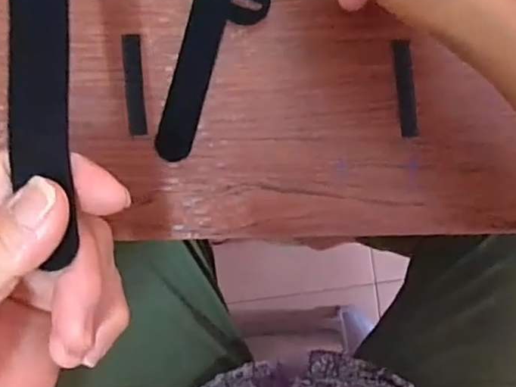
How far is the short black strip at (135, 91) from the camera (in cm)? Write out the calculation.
Edges: (130, 34), (137, 136)
Actual span ≈ 5.6 cm
Apparent span = sqrt((137 - 130)^2 + (136 - 34)^2) = 102 px
Focal length ≈ 570 px
Depth = focal length * actual span / apparent span = 570 * 5.6 / 102 = 31.3 cm
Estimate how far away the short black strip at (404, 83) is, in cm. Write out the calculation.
Edges: (399, 39), (410, 139)
Actual span ≈ 5.6 cm
Apparent span = sqrt((410 - 399)^2 + (139 - 39)^2) = 101 px
Depth = focal length * actual span / apparent span = 570 * 5.6 / 101 = 31.6 cm
